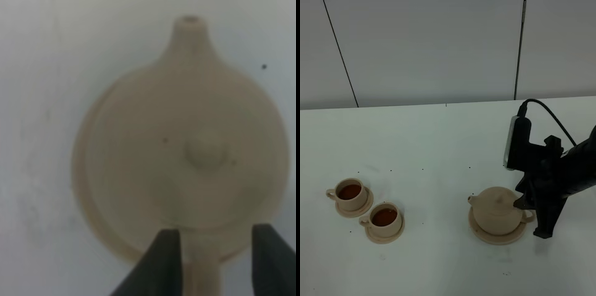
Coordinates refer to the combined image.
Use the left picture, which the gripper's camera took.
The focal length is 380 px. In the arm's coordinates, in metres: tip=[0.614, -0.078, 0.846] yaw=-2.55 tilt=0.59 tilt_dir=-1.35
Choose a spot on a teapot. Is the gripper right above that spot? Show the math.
Teapot: at (185, 154)
Where the gripper would land: (161, 226)
Offset right in the picture ≈ 0.012 m
Offset up in the picture ≈ 0.038 m
Picture right, in the arm's axes = (cos(yaw), sin(yaw)) = (cos(-2.55), sin(-2.55)) = (-0.830, -0.558)
Picture up, in the arm's axes = (-sin(yaw), cos(yaw)) = (0.558, -0.830)
Move = offset right × picture right + offset up × picture up = 0.012 × (-0.830, -0.558) + 0.038 × (0.558, -0.830) = (0.011, -0.038) m
Goal = tip + move = (0.614, -0.078) + (0.011, -0.038) = (0.625, -0.116) m
Length of the move = √(0.011² + (-0.038)²) = 0.040 m
Lined up (within 0.02 m)? 0.040 ≥ 0.02, so no
